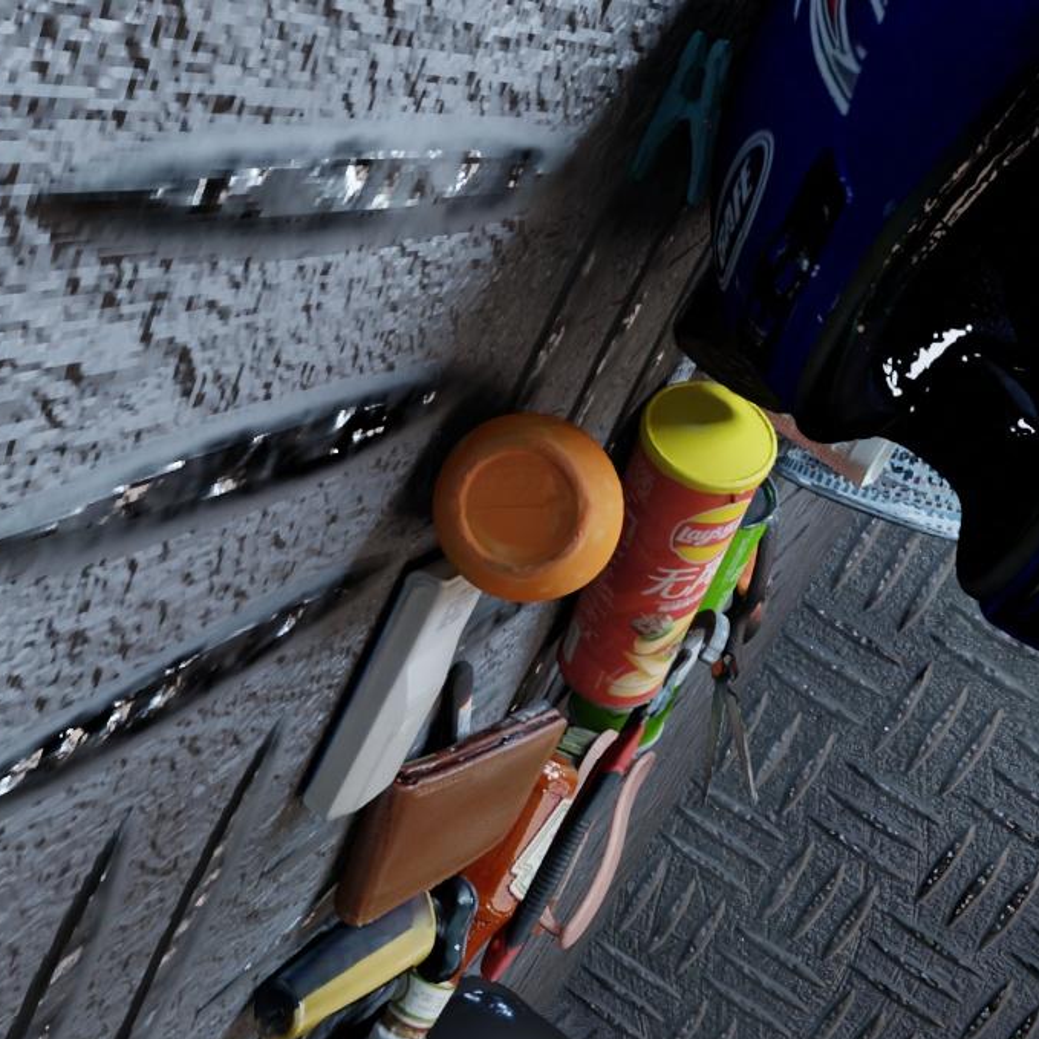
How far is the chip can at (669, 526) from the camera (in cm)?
78.3
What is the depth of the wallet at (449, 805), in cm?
72.2
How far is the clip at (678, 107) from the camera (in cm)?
47.9
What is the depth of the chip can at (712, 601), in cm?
93.6
